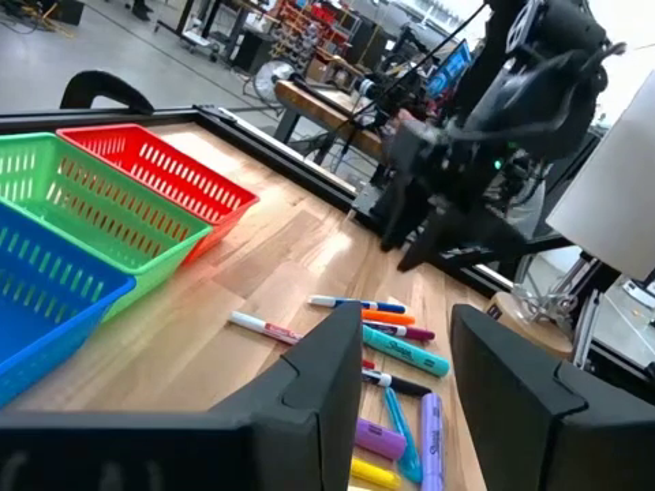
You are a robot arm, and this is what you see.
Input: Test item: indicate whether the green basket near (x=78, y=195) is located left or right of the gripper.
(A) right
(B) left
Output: (B) left
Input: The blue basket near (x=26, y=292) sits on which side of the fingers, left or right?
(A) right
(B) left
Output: (B) left
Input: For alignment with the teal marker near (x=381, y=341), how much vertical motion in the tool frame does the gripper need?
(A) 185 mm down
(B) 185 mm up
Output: (A) 185 mm down
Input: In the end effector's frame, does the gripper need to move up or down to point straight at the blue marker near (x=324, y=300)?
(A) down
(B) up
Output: (A) down
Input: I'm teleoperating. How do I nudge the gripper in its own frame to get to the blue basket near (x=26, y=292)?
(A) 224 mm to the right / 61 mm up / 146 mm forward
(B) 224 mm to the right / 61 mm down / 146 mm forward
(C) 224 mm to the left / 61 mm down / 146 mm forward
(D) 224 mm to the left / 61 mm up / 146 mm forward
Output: (C) 224 mm to the left / 61 mm down / 146 mm forward
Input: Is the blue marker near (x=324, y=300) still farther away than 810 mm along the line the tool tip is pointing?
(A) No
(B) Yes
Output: (A) No
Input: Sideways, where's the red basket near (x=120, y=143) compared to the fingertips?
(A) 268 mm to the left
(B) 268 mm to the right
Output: (A) 268 mm to the left
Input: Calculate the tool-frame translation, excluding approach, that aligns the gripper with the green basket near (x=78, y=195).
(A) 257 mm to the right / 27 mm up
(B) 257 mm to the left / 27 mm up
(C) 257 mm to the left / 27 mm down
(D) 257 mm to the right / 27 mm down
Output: (C) 257 mm to the left / 27 mm down
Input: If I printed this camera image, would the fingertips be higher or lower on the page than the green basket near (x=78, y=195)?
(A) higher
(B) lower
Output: (B) lower
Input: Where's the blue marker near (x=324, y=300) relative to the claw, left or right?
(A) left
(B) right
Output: (A) left
